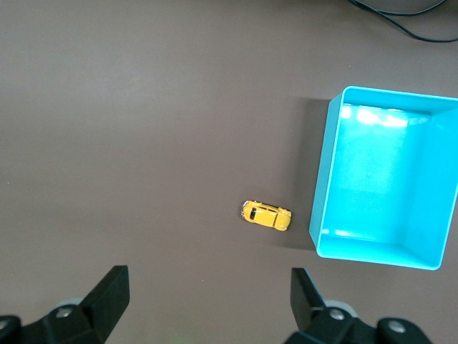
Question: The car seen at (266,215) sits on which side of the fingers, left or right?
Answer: right

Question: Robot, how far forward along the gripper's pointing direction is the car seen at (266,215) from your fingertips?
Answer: 42.4 centimeters

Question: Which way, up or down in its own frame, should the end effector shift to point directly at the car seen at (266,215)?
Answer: down

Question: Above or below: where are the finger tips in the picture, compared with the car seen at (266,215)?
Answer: below

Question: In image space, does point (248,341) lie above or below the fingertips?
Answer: below

